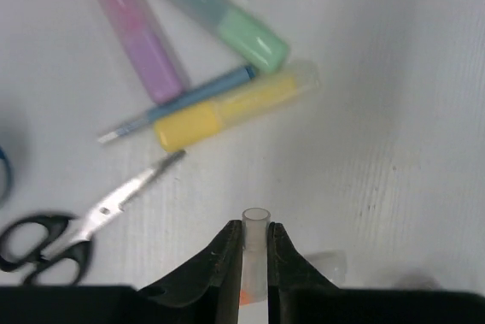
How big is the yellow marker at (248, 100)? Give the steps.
True size ≈ 12.0 cm
Edge pixels: (158, 139), (316, 71)
Size in the image = √((316 - 158)² + (139 - 71)²) = 172 px
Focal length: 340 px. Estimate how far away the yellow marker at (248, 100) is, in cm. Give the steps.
Distance = focal length × true size / size in the image = 340 × 12.0 / 172 = 23.7 cm
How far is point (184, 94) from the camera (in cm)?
22.8
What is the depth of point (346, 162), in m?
0.25
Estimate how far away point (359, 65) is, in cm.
23.9
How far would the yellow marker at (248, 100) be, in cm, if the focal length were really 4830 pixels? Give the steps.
Distance = focal length × true size / size in the image = 4830 × 12.0 / 172 = 337.0 cm
